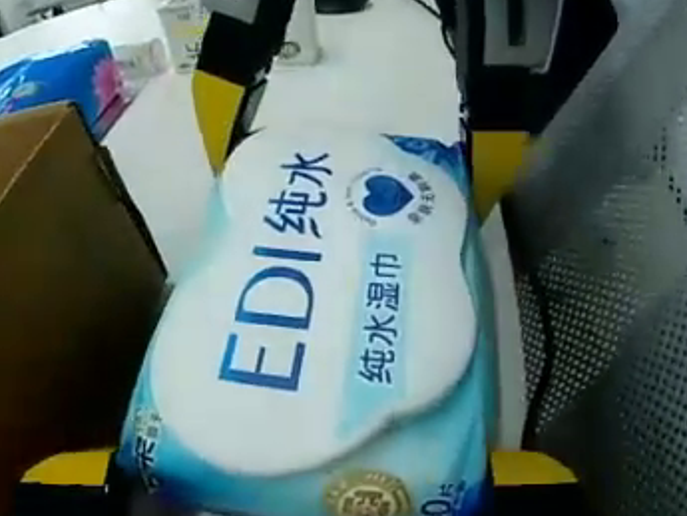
Q: Say how far pixel (94, 216) is from pixel (48, 449). Measure in millimeters.
A: approximately 75 millimeters
Q: How far is it from pixel (299, 275) over to pixel (598, 309), in millimeters?
A: approximately 130 millimeters
Q: Say the depth of pixel (351, 369). Measure in millimeters.
A: approximately 83 millimeters
